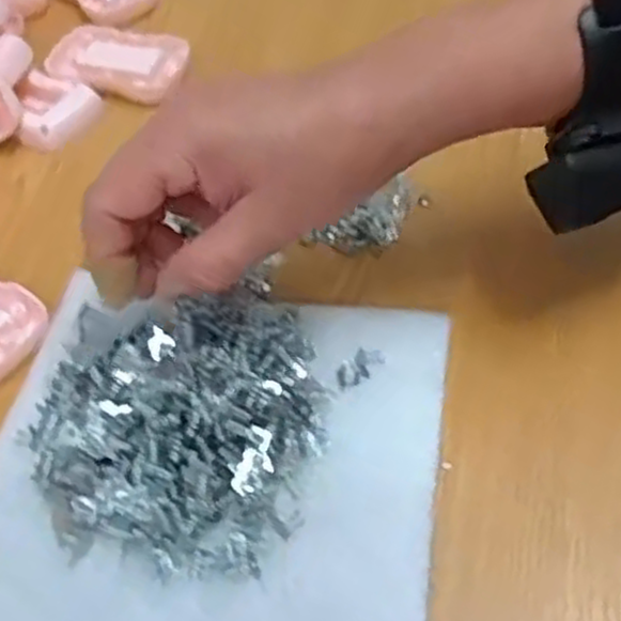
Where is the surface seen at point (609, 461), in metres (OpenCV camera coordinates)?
(0.126, 0.063, 0.350)

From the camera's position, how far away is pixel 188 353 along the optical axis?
0.341m

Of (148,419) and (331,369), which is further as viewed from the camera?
(331,369)

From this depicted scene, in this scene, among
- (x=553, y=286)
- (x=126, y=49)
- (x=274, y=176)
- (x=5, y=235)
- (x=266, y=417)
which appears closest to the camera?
(x=274, y=176)

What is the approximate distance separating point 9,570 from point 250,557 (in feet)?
0.306

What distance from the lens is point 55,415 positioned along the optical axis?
347mm

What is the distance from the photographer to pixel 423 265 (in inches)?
16.31

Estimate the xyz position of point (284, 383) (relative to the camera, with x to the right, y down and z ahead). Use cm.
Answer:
(-1.1, 3.1, 35.6)

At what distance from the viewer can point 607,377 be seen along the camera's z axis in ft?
1.226

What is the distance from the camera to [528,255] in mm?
411

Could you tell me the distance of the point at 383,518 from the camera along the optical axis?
12.68 inches

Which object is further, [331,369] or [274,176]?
[331,369]

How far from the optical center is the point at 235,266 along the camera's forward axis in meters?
0.309

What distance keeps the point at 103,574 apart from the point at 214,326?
0.112 metres

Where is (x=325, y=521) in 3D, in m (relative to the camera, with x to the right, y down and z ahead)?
(0.006, 0.081, 0.321)

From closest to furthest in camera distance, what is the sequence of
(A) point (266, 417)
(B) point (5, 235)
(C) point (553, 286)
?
(A) point (266, 417), (C) point (553, 286), (B) point (5, 235)

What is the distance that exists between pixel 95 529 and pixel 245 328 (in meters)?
0.105

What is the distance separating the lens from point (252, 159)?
0.964 feet

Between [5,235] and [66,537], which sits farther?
[5,235]

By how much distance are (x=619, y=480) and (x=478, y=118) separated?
0.160 m

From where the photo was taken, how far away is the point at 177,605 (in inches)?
11.90

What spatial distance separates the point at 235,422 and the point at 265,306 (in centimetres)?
7.9

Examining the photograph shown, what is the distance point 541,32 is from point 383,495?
0.188 metres
